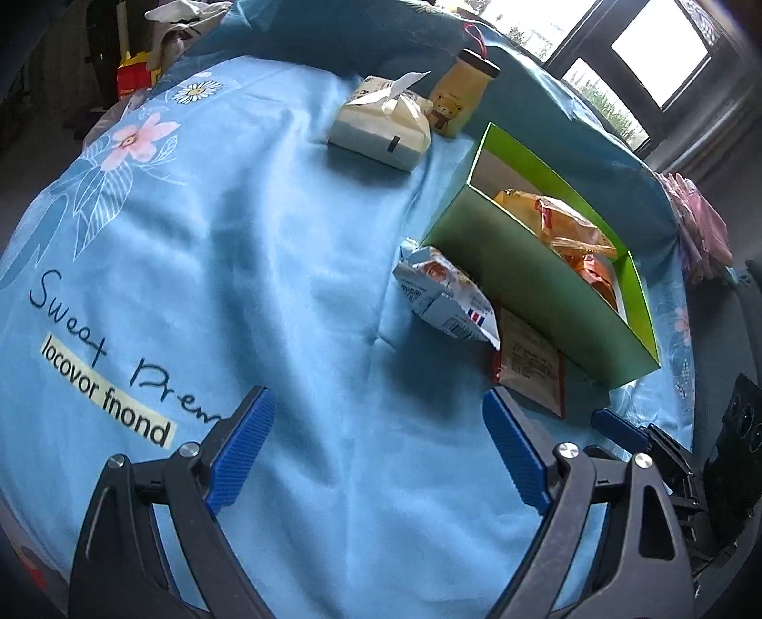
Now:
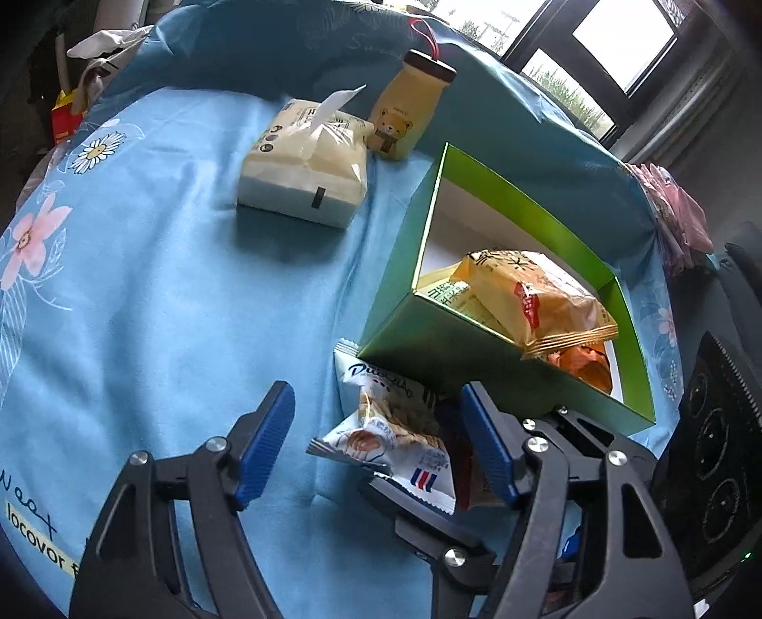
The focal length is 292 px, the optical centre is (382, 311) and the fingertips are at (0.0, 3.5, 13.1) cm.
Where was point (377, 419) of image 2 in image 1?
[443, 261]
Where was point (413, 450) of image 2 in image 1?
[468, 290]
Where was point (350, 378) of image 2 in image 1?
[417, 250]
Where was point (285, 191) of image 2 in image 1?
[369, 135]
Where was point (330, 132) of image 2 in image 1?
[404, 100]
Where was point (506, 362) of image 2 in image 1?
[531, 259]
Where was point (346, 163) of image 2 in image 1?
[416, 121]
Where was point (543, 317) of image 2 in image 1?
[555, 224]
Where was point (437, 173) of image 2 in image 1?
[480, 142]
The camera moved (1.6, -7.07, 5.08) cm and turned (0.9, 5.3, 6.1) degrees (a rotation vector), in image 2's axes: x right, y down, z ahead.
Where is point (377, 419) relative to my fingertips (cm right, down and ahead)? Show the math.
Match in image 1: (443, 261)
Lens distortion: small
With the camera's turn undone = (443, 261) rotated by (-0.9, -5.3, -6.1) degrees = (410, 262)
Shift in y = 262 − 419 = -157 px
Pixels from centre = 262 − 311 = -49 px
Depth = (focal length × move down − pixels from centre × move ahead) / shift = (292 × (-7.07) − (-49) × 5.08) / (-157) = (-2064.44 − (-248.92)) / (-157) = -1815.52 / (-157) = 11.6 cm
Right of the camera = (x − centre x) × depth / focal length = (377 − 382) × 11.6 / 292 = -0.2 cm
Down from the camera = (y − centre y) × depth / focal length = (419 − 311) × 11.6 / 292 = 4.3 cm
From the fingertips = (right, down, depth) − fingertips = (-0.2, 4.3, 11.6) − (0.0, 3.5, 13.1) = (-0.2, 0.8, -1.5) cm
Between the fingers? yes
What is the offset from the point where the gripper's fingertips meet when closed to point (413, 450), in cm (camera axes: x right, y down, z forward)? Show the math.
Match in image 1: (468, 290)
Lens distortion: too large to triangulate
Depth by eye ≈ 11.1 cm
Right of the camera ≈ 1.3 cm
Down from the camera ≈ 5.8 cm
From the fingertips = (right, down, depth) − fingertips = (1.3, 5.8, 11.1) − (0.0, 3.5, 13.1) = (1.3, 2.3, -2.0) cm
Between the fingers? maybe
